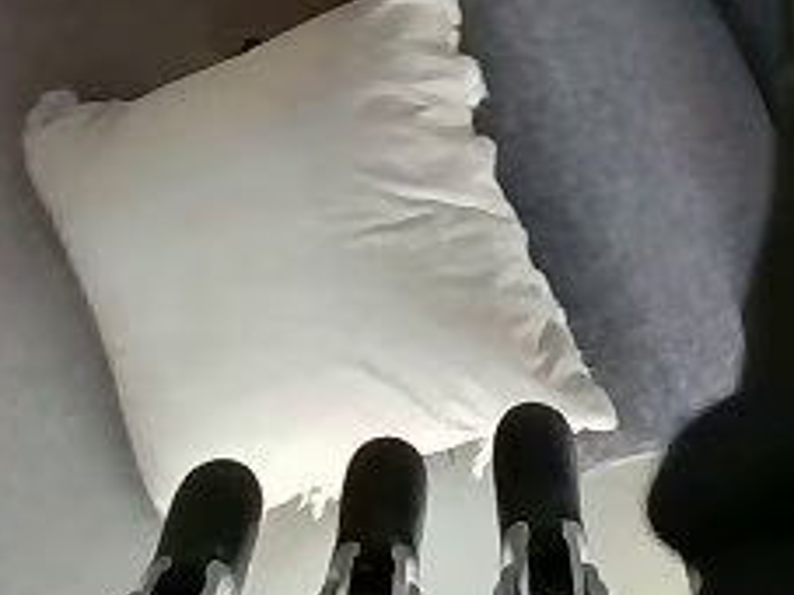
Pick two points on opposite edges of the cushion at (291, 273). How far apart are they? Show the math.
Real size ≈ 33.5 cm
Edges: (103, 336), (505, 202)
Size in pixels = sqrt((505 - 103)^2 + (336 - 202)^2) = 424 px
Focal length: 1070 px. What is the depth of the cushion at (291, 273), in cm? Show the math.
Distance from the camera = focal length * real size / size in pixels = 1070 * 33.5 / 424 = 84.5 cm
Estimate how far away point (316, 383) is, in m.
0.799
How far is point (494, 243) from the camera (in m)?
0.822
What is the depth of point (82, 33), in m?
1.048
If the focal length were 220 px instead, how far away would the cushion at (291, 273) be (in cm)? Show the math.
Distance from the camera = focal length * real size / size in pixels = 220 * 33.5 / 424 = 17.4 cm
